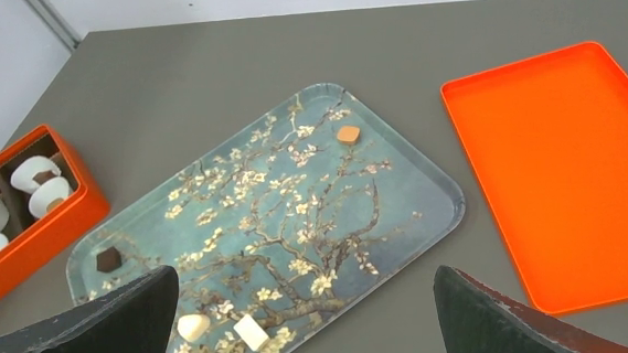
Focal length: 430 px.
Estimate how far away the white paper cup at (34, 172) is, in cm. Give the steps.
True size ≈ 7.1 cm
Edges: (13, 187), (52, 161)
Size in pixels = √((52 − 13)² + (187 − 161)²) = 47 px
Distance from the camera = focal length × true size ÷ size in pixels = 430 × 7.1 ÷ 47 = 65.0 cm
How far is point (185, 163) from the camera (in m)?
0.633
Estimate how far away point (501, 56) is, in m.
0.581
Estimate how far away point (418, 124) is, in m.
0.557
